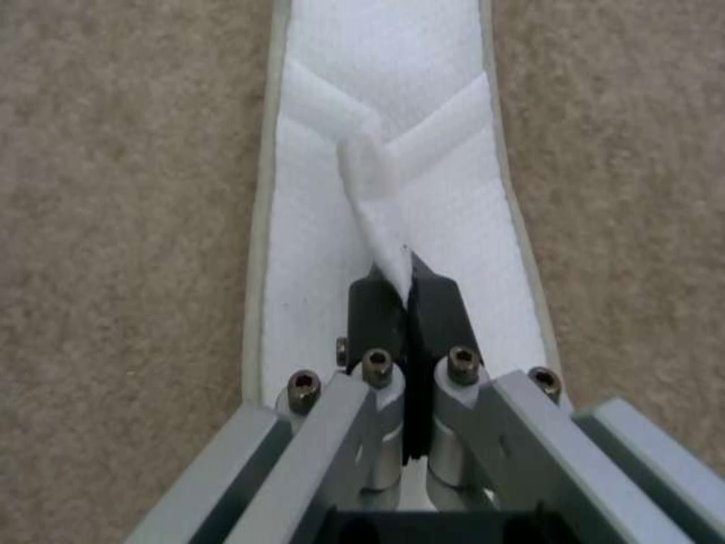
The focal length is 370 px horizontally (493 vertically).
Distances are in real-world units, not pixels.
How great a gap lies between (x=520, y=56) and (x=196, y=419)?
185 mm

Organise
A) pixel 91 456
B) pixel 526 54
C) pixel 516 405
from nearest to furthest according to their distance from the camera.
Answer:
pixel 516 405 → pixel 91 456 → pixel 526 54

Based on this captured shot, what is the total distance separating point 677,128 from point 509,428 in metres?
0.166

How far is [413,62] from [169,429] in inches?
6.03

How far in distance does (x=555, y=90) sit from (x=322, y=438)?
164mm

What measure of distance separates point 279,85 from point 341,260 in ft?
0.212

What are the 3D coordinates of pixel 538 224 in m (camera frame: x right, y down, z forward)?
(0.077, -0.017, 0.161)

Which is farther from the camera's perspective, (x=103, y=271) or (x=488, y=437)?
(x=103, y=271)

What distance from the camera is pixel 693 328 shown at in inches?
6.17

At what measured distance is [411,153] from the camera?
16.2cm

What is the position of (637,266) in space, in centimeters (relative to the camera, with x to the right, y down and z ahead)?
(12.0, -0.3, 16.0)

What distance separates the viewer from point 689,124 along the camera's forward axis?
16.8 centimetres

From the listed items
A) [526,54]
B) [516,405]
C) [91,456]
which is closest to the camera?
[516,405]

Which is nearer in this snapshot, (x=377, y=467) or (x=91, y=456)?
(x=377, y=467)

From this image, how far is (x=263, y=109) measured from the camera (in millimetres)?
161

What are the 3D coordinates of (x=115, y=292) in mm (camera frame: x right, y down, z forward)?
(-101, 5, 148)

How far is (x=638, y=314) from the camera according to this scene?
15.7 cm

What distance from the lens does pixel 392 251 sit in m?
0.122

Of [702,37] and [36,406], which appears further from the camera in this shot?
[702,37]

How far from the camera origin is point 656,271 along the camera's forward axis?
6.29 inches

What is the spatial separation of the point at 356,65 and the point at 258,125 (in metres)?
0.048

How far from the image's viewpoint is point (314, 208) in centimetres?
15.9

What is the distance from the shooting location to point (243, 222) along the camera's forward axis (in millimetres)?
156
